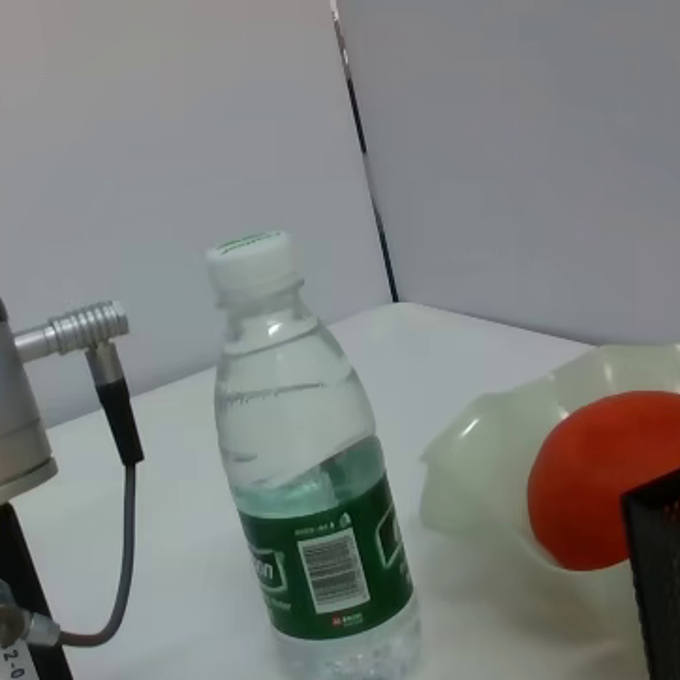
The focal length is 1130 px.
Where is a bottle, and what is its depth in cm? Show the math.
Position in the image: (316, 528)
Edges: (227, 484), (380, 445)
Size in the image = sqrt((380 - 227)^2 + (484 - 445)^2) = 158 px
Real size: about 5.9 cm
Distance from the camera = focal length * real size / size in the image = 1130 * 5.9 / 158 = 42.2 cm
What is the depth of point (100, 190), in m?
0.860
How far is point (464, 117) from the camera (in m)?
0.784
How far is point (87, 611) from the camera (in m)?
0.574
